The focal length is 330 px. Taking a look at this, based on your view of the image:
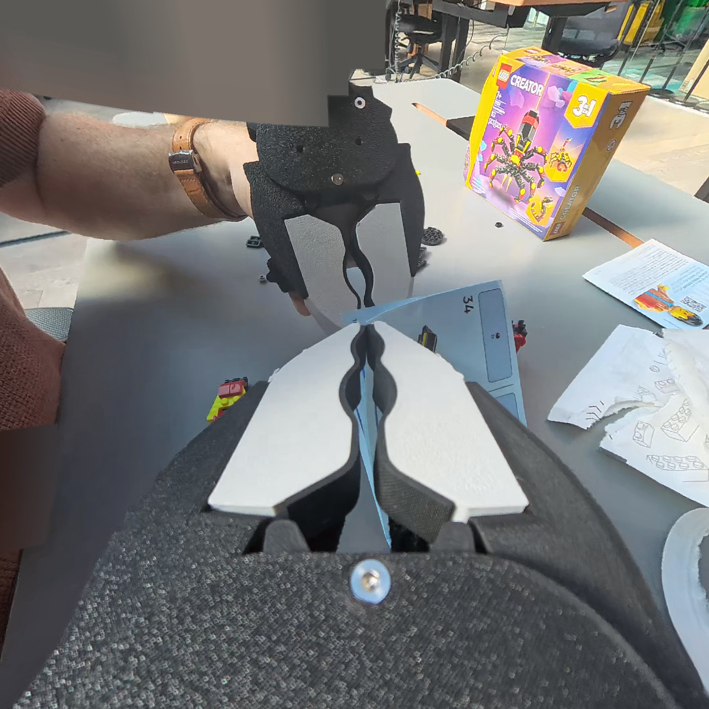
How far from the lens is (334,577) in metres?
0.05

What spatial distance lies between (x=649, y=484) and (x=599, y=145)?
0.980 feet

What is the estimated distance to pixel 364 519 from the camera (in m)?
0.20

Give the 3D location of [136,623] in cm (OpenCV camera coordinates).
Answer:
(-3.1, 3.8, 4.9)

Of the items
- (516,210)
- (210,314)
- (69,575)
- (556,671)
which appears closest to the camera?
(556,671)

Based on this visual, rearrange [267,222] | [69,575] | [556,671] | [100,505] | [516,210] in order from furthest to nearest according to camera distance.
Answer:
[516,210], [100,505], [69,575], [267,222], [556,671]

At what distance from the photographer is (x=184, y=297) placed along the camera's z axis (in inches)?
13.10

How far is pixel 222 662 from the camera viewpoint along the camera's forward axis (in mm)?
43

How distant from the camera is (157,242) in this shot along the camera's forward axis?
394 millimetres

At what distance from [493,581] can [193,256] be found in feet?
1.34

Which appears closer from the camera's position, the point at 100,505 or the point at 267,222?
the point at 267,222

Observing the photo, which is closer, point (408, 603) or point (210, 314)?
point (408, 603)

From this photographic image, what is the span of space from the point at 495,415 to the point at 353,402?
4.1 centimetres

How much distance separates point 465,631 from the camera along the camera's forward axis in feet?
0.14

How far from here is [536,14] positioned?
437.0 cm

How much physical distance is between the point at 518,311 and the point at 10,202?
0.46m

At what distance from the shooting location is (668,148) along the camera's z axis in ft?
7.49

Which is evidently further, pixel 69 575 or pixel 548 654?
pixel 69 575

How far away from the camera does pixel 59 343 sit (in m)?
0.30

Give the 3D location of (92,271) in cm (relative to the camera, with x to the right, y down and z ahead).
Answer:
(-27.6, -8.8, 36.3)

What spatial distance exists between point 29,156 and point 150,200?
102 mm

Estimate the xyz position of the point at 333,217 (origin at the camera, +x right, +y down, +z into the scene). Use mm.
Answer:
(-11, -77, 185)

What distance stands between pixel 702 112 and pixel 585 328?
4.33 meters
